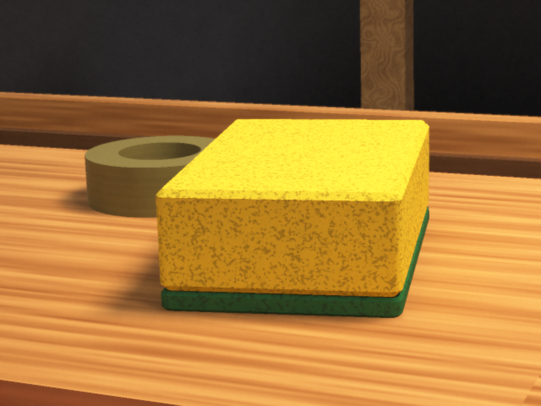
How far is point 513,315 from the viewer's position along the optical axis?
38.5 cm

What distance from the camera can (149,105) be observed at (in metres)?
0.781

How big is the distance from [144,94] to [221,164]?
3679 millimetres

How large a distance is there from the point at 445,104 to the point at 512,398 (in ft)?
11.012

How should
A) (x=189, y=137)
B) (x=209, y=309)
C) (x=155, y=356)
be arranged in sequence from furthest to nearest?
1. (x=189, y=137)
2. (x=209, y=309)
3. (x=155, y=356)

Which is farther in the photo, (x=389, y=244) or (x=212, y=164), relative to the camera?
(x=212, y=164)

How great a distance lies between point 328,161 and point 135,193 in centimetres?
10.7

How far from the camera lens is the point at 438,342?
36.6cm

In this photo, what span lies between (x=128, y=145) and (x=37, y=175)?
5.8 cm

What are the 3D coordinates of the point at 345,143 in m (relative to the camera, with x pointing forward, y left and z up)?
(0.443, -0.024, 0.019)

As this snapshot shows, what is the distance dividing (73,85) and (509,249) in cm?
380.8

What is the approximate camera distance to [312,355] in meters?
0.359

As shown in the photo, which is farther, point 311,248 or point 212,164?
point 212,164

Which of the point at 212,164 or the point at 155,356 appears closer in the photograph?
the point at 155,356

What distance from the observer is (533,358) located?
1.156 feet

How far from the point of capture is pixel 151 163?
50.3 centimetres

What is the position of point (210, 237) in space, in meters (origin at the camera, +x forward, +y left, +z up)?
(0.389, 0.017, -0.010)

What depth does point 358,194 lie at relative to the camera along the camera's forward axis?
0.379m

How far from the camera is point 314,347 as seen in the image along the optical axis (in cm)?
36.5

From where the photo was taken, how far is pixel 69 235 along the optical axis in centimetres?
48.1

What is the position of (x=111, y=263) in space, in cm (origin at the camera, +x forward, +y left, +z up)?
(44.7, 5.2, -2.0)

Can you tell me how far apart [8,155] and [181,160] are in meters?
0.139

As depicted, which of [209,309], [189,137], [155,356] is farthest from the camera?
[189,137]
